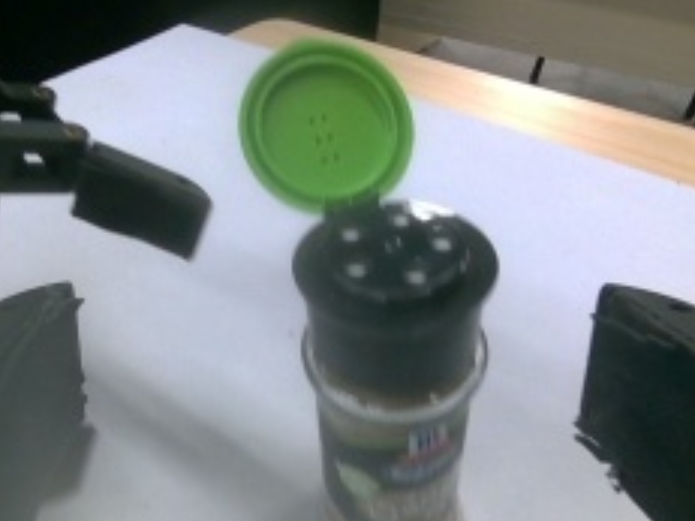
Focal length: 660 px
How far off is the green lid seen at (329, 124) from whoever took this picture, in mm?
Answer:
That's 155mm.
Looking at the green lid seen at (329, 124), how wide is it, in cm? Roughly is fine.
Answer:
4cm or so.
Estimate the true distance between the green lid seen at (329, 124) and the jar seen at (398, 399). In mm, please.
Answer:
Roughly 65mm.
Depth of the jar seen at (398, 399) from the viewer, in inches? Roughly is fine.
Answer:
That's 5in.
